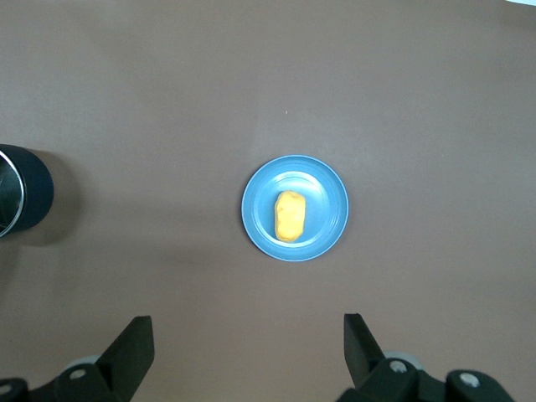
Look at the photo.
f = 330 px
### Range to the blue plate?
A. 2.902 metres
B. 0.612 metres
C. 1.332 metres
B.

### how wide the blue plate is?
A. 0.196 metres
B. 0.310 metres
A.

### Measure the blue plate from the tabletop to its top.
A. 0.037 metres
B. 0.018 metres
B.

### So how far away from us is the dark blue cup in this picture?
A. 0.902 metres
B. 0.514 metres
B.

